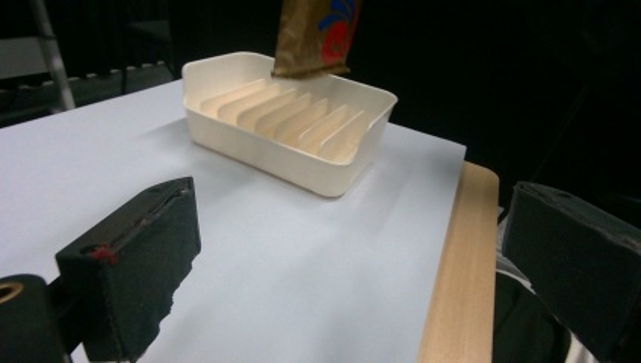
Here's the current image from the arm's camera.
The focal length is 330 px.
Pick the farther one: the tray seen at (303, 152) or point (203, 303). Format: JSON
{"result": "tray seen at (303, 152)"}
Check whether the distance from the camera to point (0, 203) exceeds 200 mm. Format: JSON
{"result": true}
How far does the camera sit from point (40, 215) (mm)? Format: JSON
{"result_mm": 281}
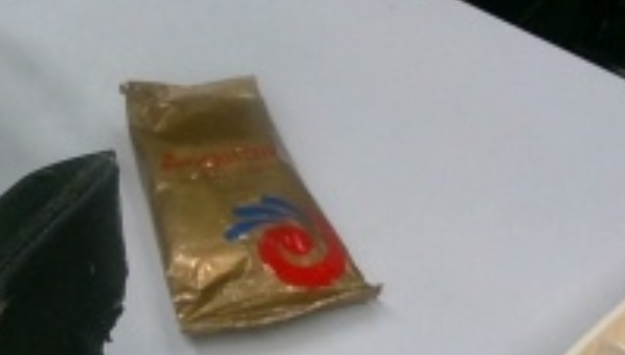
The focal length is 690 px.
Pick the farther one: the packet seen at (243, 199) or point (409, 51). Format: JSON
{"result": "point (409, 51)"}
Check whether the distance from the camera to point (243, 296) exceeds 500 mm. Format: JSON
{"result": false}
How far does the camera sit from point (359, 48) (mm)? Format: JSON
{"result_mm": 562}
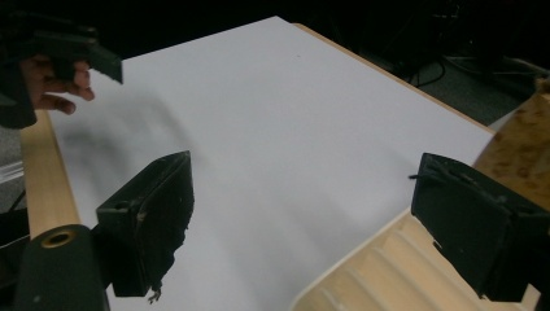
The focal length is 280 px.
Pick the farther one: the brown card seen at (519, 156) or point (343, 279). Format: JSON
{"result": "point (343, 279)"}
Check whether the distance from the camera to point (411, 70) exceeds 2500 mm. Format: JSON
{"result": false}
How far does the camera sit from point (71, 215) (mm)? Format: JSON
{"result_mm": 324}
